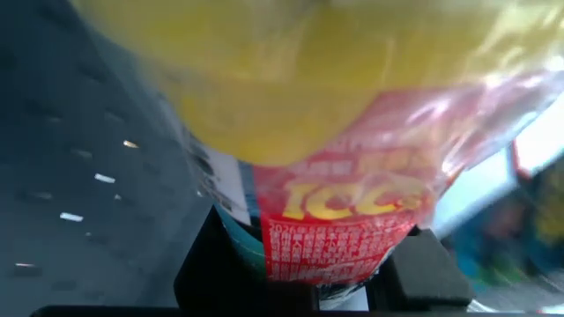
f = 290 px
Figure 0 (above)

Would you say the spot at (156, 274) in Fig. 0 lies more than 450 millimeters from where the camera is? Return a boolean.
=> false
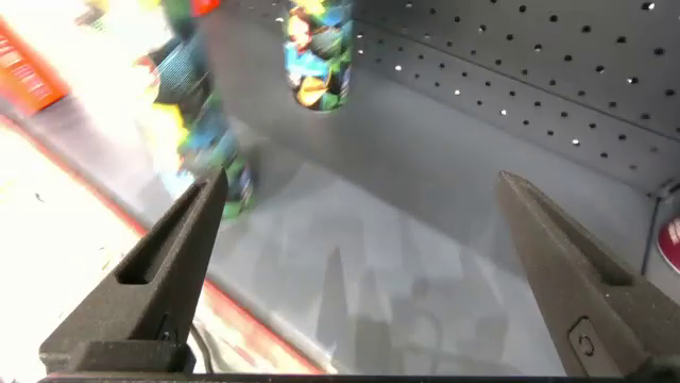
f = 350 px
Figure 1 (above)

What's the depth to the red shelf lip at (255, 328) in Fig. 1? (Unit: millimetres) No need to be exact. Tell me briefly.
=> 254 millimeters or so.
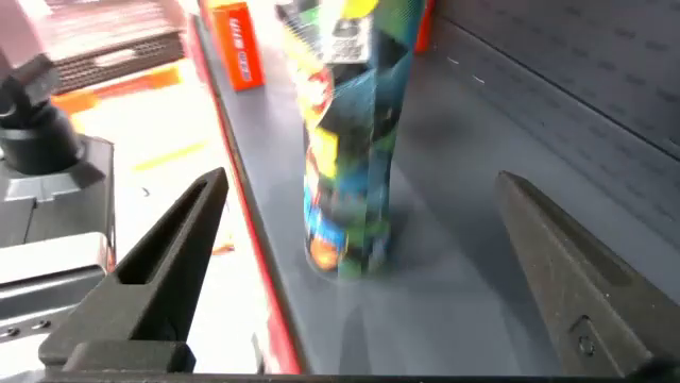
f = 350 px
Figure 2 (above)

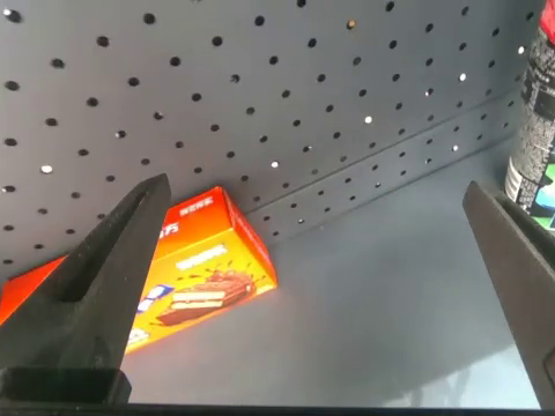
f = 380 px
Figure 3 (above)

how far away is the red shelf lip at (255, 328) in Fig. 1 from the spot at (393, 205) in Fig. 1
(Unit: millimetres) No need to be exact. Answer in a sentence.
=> The distance is about 161 millimeters.
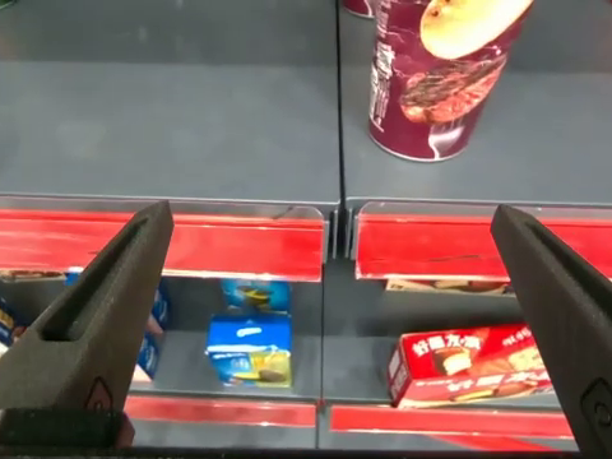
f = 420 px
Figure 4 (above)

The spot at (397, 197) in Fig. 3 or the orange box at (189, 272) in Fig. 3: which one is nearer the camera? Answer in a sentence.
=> I'd say the orange box at (189, 272) in Fig. 3.
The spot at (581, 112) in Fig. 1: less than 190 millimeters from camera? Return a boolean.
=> false
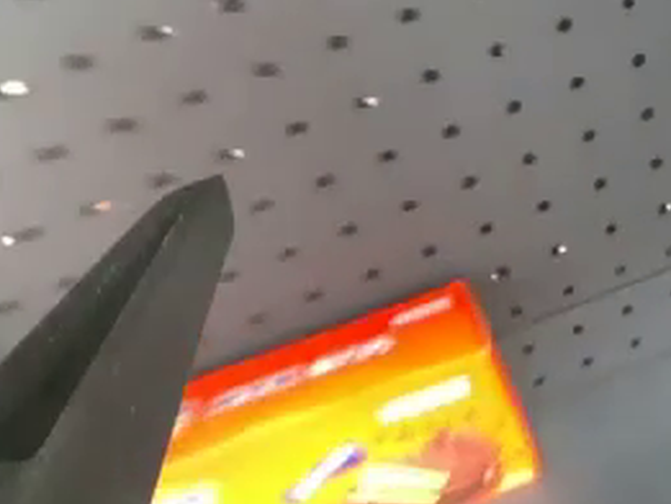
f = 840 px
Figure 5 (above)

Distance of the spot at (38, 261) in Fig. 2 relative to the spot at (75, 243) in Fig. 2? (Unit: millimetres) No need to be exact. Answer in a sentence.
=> They're about 37 millimeters apart.
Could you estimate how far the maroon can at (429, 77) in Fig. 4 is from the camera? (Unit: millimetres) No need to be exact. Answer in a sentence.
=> It's roughly 210 millimeters from the lens.
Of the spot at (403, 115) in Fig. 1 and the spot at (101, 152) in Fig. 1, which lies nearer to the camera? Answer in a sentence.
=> The spot at (101, 152) in Fig. 1 is in front.
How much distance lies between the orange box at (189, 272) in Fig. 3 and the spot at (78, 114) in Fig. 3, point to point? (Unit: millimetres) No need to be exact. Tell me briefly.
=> Close to 121 millimeters.
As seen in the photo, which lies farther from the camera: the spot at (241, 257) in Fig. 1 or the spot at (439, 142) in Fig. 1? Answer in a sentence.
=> The spot at (439, 142) in Fig. 1 is the more distant one.
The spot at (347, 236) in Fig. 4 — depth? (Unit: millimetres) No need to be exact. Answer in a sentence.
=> I'd estimate 242 millimeters.
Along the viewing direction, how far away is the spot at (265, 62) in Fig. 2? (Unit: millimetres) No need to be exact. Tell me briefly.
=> Maybe 457 millimeters.
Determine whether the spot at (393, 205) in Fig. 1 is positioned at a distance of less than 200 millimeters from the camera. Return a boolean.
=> false
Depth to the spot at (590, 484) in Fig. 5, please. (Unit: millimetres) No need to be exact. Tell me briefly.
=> Around 355 millimeters.
